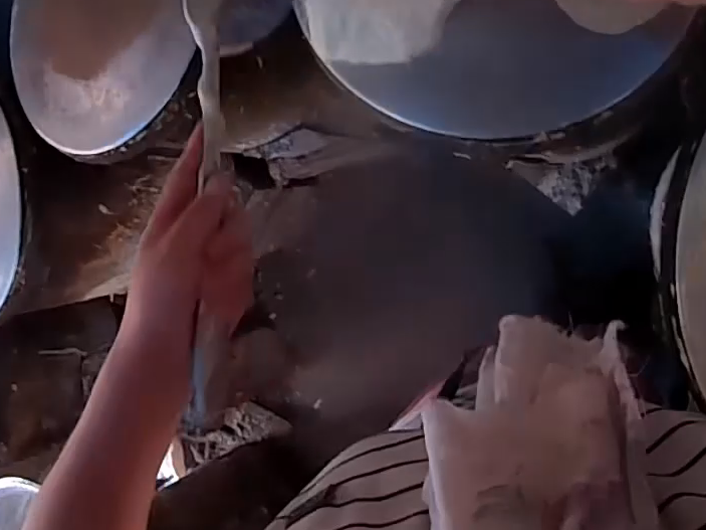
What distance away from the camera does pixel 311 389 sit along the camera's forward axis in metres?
1.641

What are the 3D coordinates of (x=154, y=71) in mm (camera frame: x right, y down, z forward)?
(-205, -199, 595)

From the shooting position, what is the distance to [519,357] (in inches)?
12.78

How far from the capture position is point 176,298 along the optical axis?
339 millimetres

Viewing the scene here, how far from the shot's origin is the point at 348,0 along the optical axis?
1.563 feet

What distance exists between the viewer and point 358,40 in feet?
1.590

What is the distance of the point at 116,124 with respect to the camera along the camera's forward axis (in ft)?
2.053

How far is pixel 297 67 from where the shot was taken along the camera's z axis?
2.418 ft

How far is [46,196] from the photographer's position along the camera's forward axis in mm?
748

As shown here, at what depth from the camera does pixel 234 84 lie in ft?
2.196
